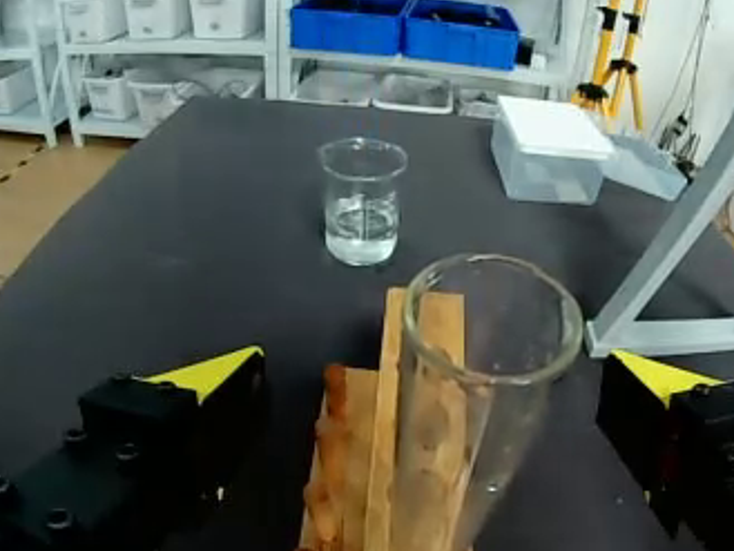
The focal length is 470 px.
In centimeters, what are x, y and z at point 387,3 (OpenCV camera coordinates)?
(6.1, -122.0, 187.4)

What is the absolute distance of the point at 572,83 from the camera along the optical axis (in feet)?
5.087

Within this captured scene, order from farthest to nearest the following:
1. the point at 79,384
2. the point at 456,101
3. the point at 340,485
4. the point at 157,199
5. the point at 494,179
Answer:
the point at 456,101, the point at 494,179, the point at 157,199, the point at 79,384, the point at 340,485

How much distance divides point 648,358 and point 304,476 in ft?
0.813

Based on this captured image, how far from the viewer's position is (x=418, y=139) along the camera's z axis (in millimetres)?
551

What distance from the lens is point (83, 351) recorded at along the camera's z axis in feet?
0.957

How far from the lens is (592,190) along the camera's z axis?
44.0cm

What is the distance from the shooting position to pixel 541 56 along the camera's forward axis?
1614 mm

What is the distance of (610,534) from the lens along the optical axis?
8.05 inches

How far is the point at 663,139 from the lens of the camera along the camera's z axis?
2.115 m

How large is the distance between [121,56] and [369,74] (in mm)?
1365

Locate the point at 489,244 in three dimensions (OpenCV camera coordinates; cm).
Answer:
(10.6, -2.6, 40.0)

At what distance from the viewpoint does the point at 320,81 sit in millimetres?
1963

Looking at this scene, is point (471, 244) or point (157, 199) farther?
point (157, 199)

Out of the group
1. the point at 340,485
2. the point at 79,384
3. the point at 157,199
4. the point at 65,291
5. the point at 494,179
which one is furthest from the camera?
the point at 494,179

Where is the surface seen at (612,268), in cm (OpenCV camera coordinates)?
(21.3, 0.0, 37.4)

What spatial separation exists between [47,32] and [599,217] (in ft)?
9.490

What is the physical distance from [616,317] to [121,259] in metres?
0.383

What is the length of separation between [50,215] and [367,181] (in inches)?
74.48

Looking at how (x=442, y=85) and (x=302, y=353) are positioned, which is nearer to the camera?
(x=302, y=353)

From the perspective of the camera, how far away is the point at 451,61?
5.044ft

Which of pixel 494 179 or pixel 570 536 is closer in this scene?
pixel 570 536

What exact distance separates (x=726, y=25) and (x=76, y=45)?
330.2 centimetres
